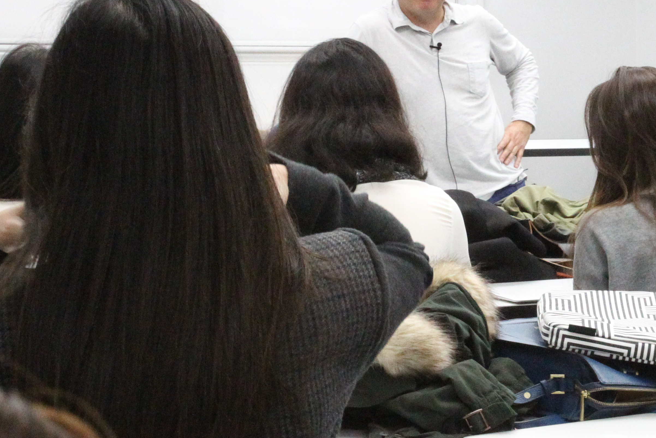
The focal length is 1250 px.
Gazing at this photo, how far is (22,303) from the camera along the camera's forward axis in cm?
113

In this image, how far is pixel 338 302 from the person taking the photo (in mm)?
1203

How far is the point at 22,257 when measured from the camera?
115cm

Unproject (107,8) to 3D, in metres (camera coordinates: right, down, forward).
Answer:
(-0.19, -0.18, 1.12)

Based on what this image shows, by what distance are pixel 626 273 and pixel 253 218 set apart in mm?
1460

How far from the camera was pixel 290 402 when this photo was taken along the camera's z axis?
116 centimetres

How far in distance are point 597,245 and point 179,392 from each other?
60.5 inches

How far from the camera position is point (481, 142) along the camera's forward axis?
16.0 feet

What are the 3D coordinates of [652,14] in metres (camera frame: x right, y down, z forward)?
(2.07, -1.31, 7.84)

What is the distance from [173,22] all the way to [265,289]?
0.25m

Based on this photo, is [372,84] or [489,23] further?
[489,23]

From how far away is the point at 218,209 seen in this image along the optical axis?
1115mm

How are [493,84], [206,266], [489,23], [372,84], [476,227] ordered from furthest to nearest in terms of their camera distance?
1. [493,84]
2. [489,23]
3. [476,227]
4. [372,84]
5. [206,266]

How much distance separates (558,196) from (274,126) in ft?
9.92

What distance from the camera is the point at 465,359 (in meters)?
2.01

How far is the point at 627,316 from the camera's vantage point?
1.99m

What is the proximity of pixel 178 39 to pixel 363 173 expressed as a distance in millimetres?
1478

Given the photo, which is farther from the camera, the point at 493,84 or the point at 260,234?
the point at 493,84

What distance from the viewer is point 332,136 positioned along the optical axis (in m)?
2.55

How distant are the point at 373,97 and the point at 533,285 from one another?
0.96 metres

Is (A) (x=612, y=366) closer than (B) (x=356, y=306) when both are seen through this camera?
No

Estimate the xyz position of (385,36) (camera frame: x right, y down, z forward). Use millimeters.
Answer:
(221, -699, 4787)

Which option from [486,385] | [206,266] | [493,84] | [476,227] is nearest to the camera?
[206,266]
